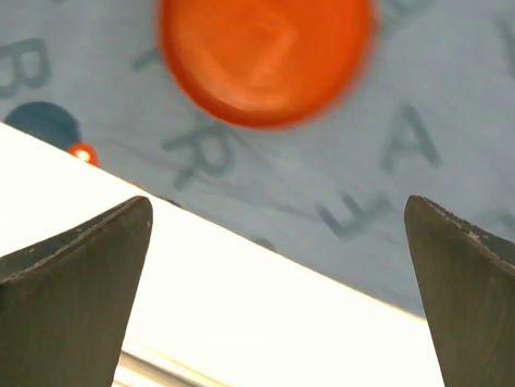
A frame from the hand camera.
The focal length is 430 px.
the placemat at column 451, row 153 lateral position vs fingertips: right 146 millimeters
